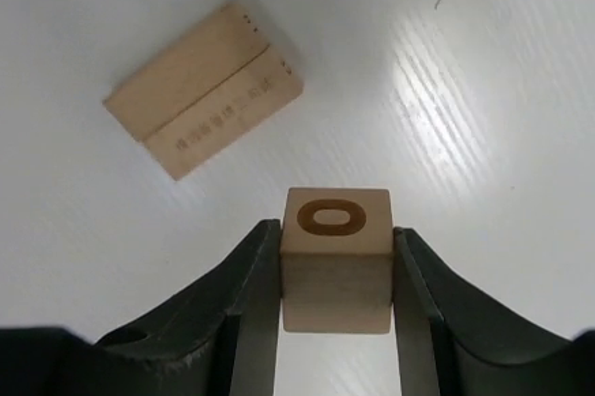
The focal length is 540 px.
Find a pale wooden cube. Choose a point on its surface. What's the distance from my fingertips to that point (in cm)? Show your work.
Where the fingertips would meet: pixel (334, 238), depth ≈ 14.9 cm
Pale wooden cube: pixel (336, 242), depth ≈ 13.3 cm
Forward = object depth - fingertip depth = 13.3 - 14.9 = -1.6 cm
Right of the fingertips ≈ 0.1 cm
Down from the fingertips ≈ -0.1 cm
Total distance = √(forward² + right² + down²) = √((-1.6)² + 0.1² + (-0.1)²) = 1.6 cm
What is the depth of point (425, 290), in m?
0.094
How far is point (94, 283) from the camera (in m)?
0.293
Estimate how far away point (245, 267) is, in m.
0.105
